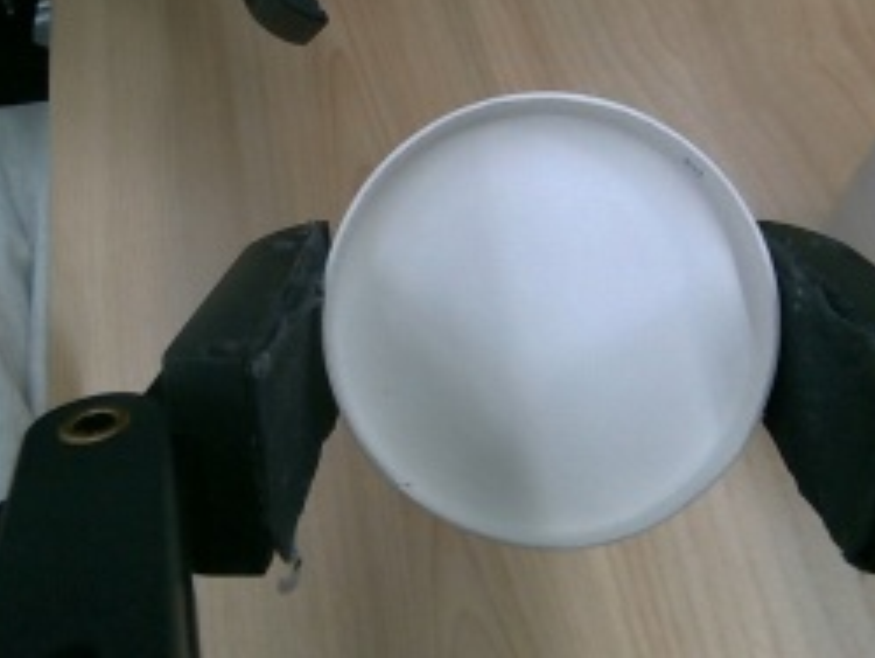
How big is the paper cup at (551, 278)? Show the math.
Physical size ≈ 4.9 cm
Edge pixels: (551, 96), (551, 544)
Size in the image = 544 − 96 = 448 px
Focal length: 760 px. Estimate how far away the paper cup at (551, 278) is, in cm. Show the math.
Distance = focal length × physical size ÷ size in the image = 760 × 4.9 ÷ 448 = 8.3 cm
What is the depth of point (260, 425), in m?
0.07
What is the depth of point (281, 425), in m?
0.07
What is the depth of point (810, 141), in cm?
27.6
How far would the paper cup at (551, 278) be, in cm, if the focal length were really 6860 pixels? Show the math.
Distance = focal length × physical size ÷ size in the image = 6860 × 4.9 ÷ 448 = 75.0 cm
